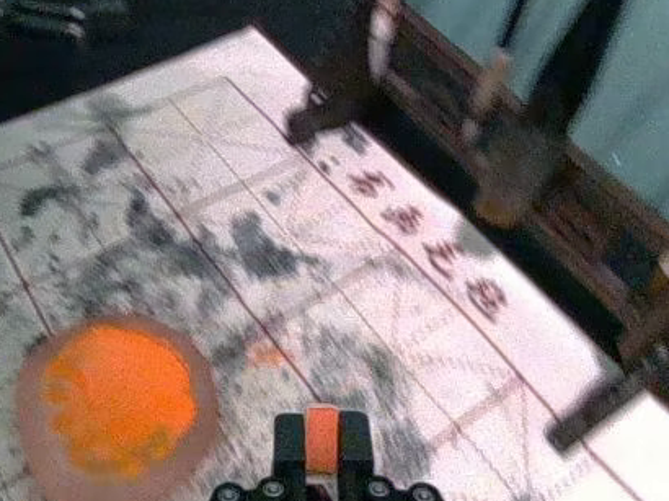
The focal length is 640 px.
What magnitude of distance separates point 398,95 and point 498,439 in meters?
0.21

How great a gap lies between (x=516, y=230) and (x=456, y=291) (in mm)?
65

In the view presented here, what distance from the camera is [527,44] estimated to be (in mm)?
449

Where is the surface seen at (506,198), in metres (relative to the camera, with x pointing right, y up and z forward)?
(0.084, 0.026, 0.320)

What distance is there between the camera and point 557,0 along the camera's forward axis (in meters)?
0.42

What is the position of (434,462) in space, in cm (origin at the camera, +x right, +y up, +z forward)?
(4.8, -10.3, 32.0)

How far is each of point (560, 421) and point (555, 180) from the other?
11.9 cm

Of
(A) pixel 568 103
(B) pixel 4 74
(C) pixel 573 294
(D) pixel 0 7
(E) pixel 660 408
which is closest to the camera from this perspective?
(A) pixel 568 103

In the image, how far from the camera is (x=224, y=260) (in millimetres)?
380

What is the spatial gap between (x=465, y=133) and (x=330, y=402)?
0.16 metres

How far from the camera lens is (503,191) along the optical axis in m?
0.32

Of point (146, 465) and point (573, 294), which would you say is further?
point (573, 294)

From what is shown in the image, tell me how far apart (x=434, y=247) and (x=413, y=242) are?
0.52 inches

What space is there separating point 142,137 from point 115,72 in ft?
0.25

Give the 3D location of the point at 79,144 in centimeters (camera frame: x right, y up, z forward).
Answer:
(-17.4, 7.2, 42.4)

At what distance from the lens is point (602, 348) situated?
0.37 m

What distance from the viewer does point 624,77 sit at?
41.1 cm

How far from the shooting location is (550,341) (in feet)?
1.20

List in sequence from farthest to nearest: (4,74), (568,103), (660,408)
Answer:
(4,74)
(660,408)
(568,103)

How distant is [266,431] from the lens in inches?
12.59

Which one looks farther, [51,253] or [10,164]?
[10,164]

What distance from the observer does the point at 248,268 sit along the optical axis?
14.89 inches
